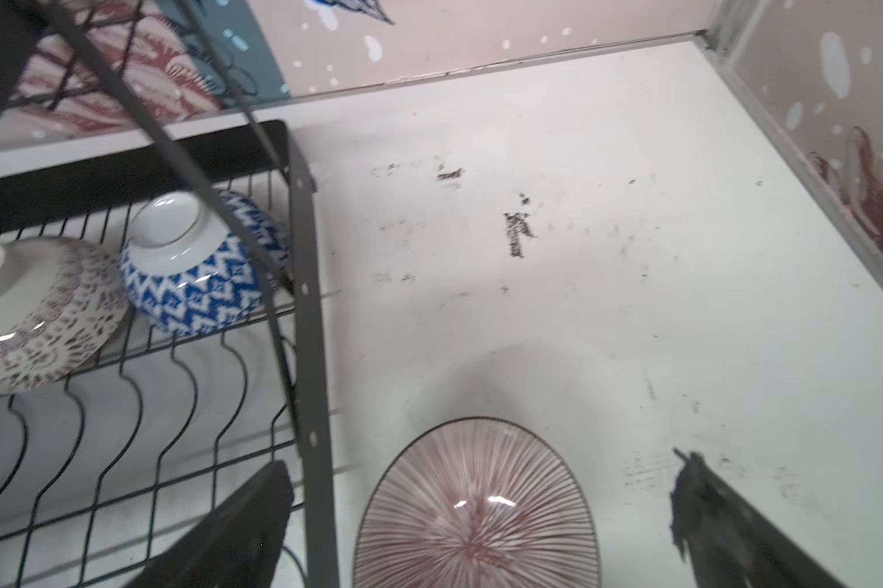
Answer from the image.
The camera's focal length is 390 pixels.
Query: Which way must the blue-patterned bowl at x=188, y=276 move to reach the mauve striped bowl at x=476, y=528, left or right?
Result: right
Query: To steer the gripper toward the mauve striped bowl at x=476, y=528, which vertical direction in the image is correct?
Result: down
